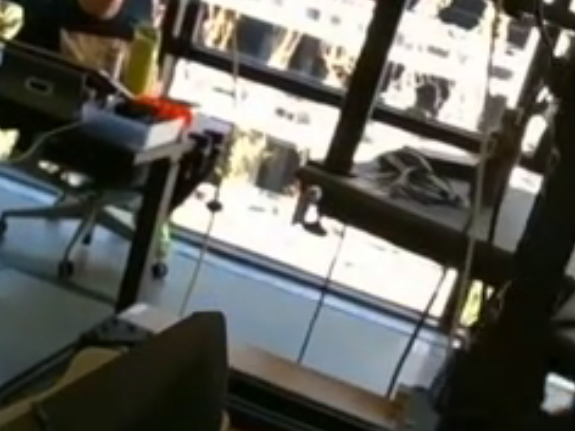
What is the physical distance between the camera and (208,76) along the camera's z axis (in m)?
3.581

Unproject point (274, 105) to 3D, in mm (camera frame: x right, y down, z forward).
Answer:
(-50, -486, 3522)

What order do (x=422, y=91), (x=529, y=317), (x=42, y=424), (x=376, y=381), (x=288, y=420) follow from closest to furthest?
(x=42, y=424) < (x=529, y=317) < (x=288, y=420) < (x=376, y=381) < (x=422, y=91)

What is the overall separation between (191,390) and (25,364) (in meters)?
2.554

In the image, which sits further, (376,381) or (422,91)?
(422,91)

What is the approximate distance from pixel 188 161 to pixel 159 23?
126.5 cm

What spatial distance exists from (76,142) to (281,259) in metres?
1.557

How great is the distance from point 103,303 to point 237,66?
121.2 centimetres

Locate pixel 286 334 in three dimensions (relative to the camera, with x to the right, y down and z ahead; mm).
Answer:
(3, 454, 3012)

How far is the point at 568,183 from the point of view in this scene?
61.5 centimetres

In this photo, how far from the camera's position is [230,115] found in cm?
358.3

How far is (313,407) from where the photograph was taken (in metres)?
0.790

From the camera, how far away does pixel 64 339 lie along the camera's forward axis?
268.3 cm

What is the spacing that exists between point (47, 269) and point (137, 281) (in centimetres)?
72.7

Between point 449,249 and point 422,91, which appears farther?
point 422,91

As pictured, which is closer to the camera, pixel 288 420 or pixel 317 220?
pixel 288 420

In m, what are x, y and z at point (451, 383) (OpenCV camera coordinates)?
(0.144, 0.146, 0.676)

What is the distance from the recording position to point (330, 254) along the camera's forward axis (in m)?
3.544

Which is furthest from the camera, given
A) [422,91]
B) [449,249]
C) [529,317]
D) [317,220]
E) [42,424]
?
[422,91]

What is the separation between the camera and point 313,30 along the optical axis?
3.436 m

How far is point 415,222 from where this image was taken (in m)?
1.195

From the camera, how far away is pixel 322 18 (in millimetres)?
3413

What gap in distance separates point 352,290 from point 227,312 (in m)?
0.650
